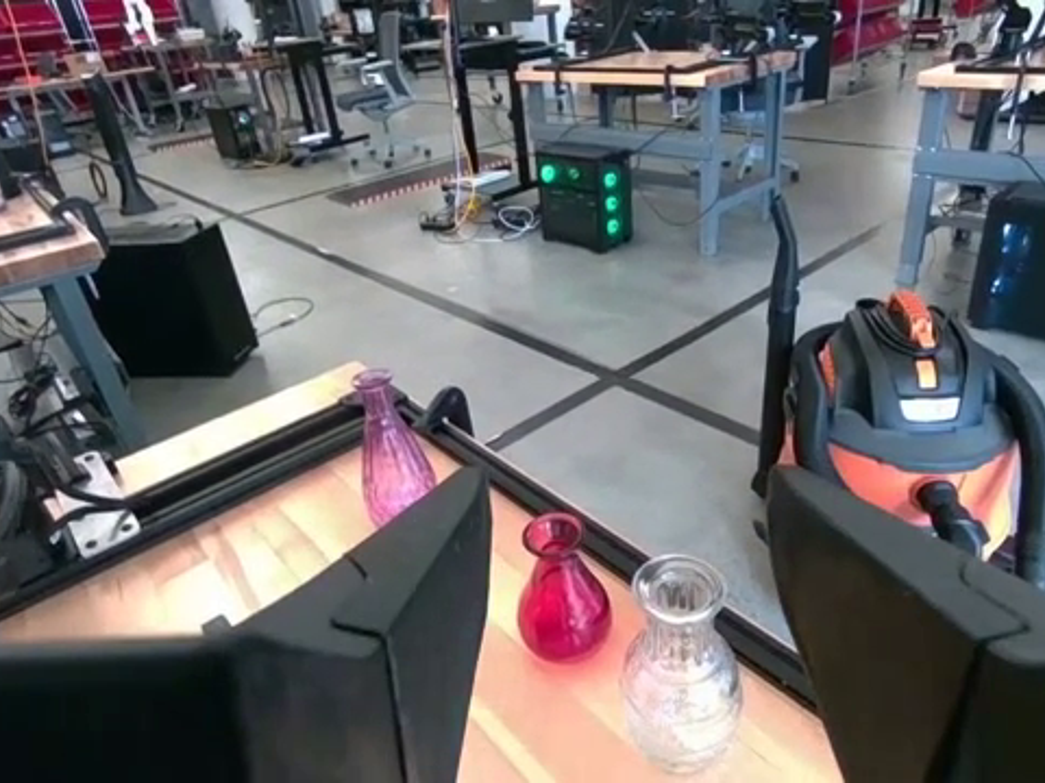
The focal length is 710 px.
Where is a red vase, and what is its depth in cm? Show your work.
Location: (562, 610)
Endpoints: (564, 514), (564, 662)
Apparent span = 662 - 514 = 148 px
Physical span: about 10.7 cm
Depth = focal length * physical span / apparent span = 710 * 10.7 / 148 = 51.3 cm
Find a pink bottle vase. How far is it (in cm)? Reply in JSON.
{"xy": [397, 475], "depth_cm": 63.9}
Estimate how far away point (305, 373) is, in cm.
280.3
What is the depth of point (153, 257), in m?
2.620
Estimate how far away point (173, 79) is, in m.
5.793
